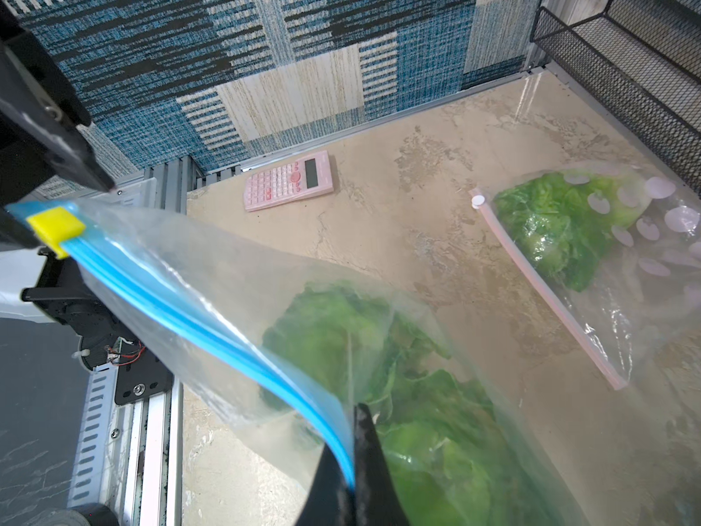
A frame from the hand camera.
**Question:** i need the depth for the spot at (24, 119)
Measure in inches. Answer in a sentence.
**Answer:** The distance between the lens and the spot at (24, 119) is 4.1 inches.

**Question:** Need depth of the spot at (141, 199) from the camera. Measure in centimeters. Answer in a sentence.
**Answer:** The spot at (141, 199) has a depth from the camera of 55.0 centimeters.

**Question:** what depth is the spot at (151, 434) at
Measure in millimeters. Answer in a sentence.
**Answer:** The camera is separated from the spot at (151, 434) by 361 millimeters.

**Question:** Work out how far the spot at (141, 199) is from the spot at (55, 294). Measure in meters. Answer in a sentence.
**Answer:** The direct distance between the spot at (141, 199) and the spot at (55, 294) works out to 0.313 meters.

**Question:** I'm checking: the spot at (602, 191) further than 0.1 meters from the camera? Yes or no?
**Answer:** yes

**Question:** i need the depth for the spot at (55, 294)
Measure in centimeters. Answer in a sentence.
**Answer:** In this image, the depth of the spot at (55, 294) is roughly 28.9 centimeters.

